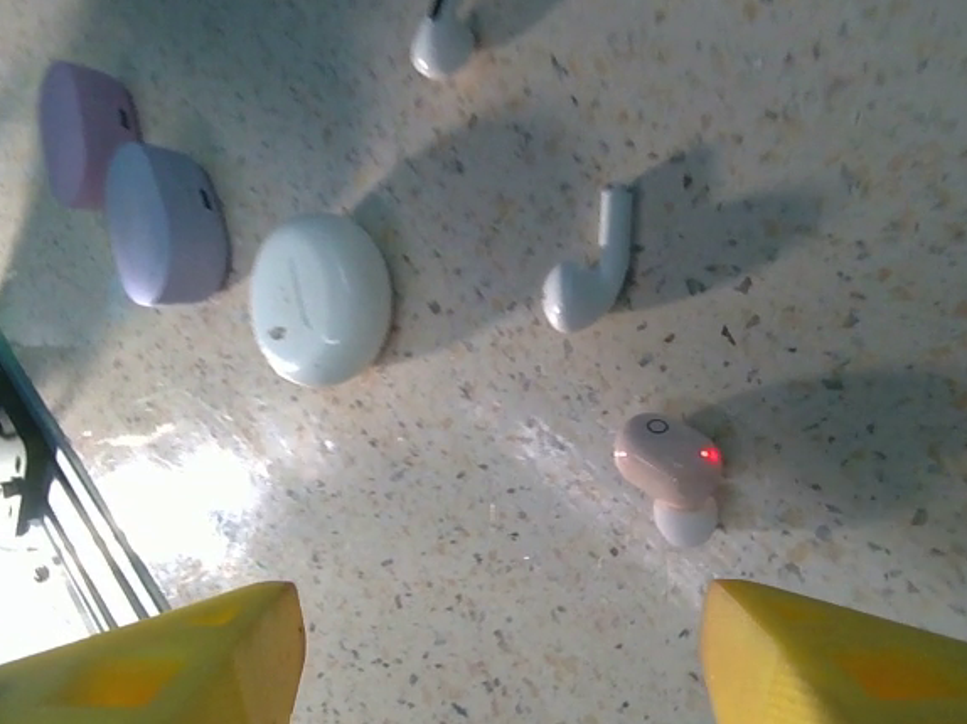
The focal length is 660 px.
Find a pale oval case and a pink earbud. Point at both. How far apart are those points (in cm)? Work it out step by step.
Pale oval case: at (319, 298), depth ≈ 17.4 cm
Pink earbud: at (669, 465), depth ≈ 12.4 cm
Gap in the image plane ≈ 8.7 cm
Depth gap = 17.4 − 12.4 = 5.0 cm
Distance = √(gap in the image plane² + depth gap²) = √(8.7² + 5.0²) = 10.0 cm
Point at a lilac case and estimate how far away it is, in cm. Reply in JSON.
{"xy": [165, 223], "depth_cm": 21.5}
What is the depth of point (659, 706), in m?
0.144
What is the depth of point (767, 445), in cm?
12.7
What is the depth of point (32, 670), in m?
0.067
